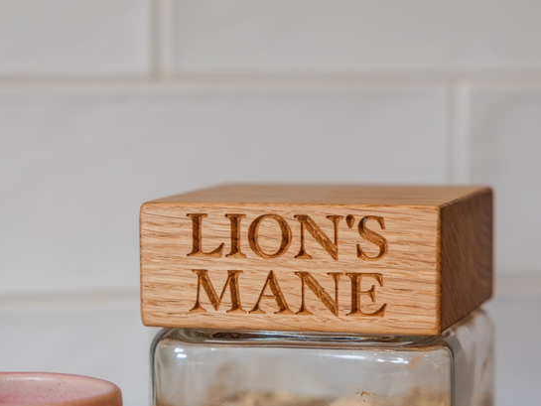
The estimated length of the wooden lid at (x=317, y=259) is 11.4 cm.
From the viewpoint of this photo, the wooden lid at (x=317, y=259) is 50.7 cm away.
